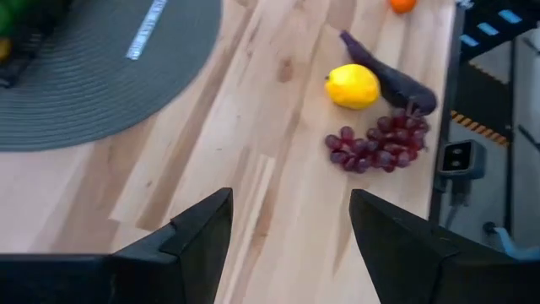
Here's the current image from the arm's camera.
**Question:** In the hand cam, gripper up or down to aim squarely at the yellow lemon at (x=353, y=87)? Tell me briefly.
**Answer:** Go up to aim at the yellow lemon at (x=353, y=87).

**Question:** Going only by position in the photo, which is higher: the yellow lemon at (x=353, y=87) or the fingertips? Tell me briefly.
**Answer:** In the photo, the yellow lemon at (x=353, y=87) appears higher than the fingertips.

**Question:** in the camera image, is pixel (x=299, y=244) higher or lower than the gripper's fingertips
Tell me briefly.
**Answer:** Pixel (x=299, y=244) is lower in the camera image.

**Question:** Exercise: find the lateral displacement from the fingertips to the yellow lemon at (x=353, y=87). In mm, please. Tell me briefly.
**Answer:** 83 millimeters to the right, approximately.

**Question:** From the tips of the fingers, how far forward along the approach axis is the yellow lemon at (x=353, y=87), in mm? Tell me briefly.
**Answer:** About 228 millimeters, forward only.

